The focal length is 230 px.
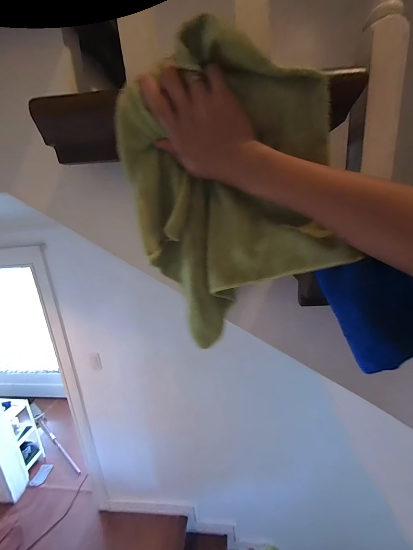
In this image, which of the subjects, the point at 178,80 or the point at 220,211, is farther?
the point at 220,211

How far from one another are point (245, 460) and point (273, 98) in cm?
270.7

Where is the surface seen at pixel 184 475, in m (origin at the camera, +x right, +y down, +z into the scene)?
(-0.189, 1.710, 1.951)

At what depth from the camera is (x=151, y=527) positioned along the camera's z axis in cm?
177.3

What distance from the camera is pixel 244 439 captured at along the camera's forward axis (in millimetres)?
2199

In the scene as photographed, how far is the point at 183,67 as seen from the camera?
220 mm

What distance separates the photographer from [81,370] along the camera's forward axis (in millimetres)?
1625

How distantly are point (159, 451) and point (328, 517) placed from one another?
4.903 ft

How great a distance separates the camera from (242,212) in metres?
0.30

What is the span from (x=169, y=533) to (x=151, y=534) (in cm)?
14.7

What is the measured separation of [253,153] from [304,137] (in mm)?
58

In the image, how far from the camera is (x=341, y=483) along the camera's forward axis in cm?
191.9

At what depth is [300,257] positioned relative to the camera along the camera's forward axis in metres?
0.26

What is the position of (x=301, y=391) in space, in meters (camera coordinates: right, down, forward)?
(0.916, 1.118, 2.198)

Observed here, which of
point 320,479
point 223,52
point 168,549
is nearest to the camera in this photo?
point 223,52

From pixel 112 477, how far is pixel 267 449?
54.13 inches

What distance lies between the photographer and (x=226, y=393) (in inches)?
91.53

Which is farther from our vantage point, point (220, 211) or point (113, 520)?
point (113, 520)

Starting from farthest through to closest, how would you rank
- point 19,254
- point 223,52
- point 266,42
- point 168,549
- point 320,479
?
1. point 320,479
2. point 168,549
3. point 19,254
4. point 266,42
5. point 223,52

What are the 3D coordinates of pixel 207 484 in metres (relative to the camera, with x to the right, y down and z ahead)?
(0.004, 1.805, 1.971)

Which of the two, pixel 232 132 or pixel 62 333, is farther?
pixel 62 333

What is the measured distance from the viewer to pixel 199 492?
1.92 m

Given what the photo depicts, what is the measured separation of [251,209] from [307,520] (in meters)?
2.81
